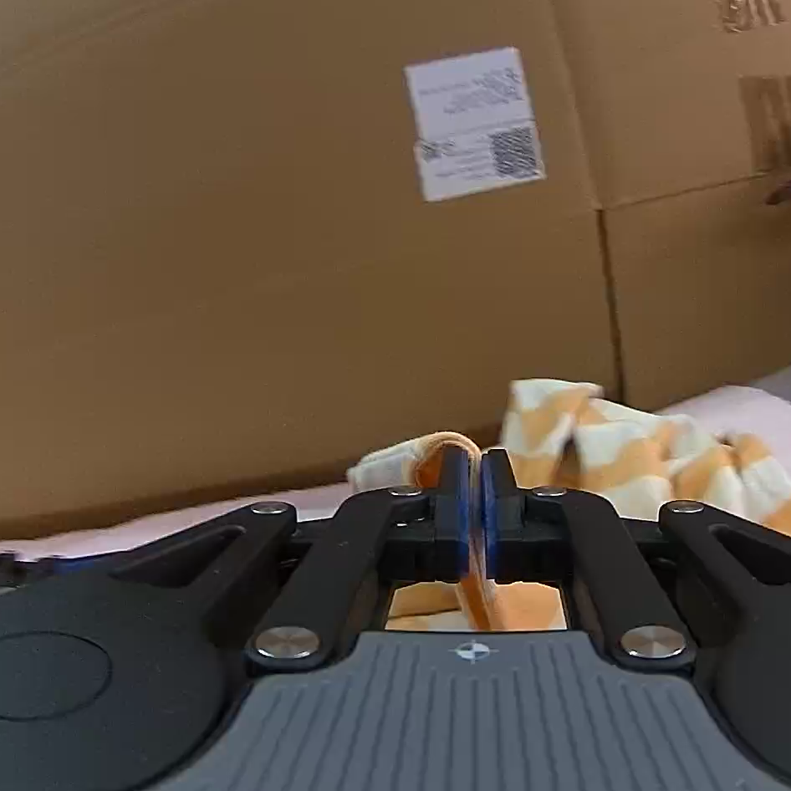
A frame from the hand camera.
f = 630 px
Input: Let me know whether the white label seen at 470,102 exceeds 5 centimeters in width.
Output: Yes.
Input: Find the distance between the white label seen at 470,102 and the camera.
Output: 36.3 centimeters.
